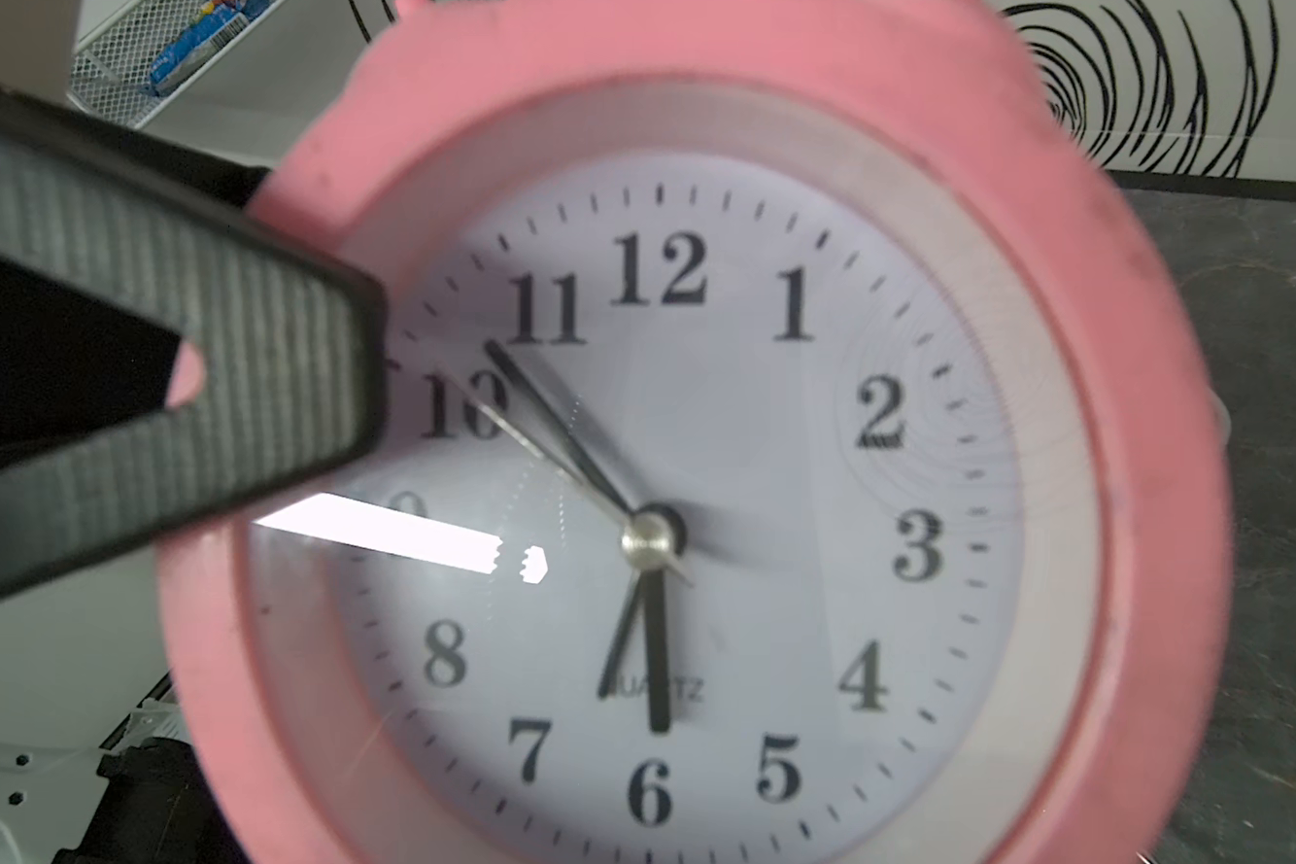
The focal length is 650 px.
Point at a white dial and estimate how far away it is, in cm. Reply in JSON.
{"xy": [758, 368], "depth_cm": 7.1}
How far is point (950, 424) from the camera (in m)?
0.067
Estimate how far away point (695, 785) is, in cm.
7.2
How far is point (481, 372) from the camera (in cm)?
7.3
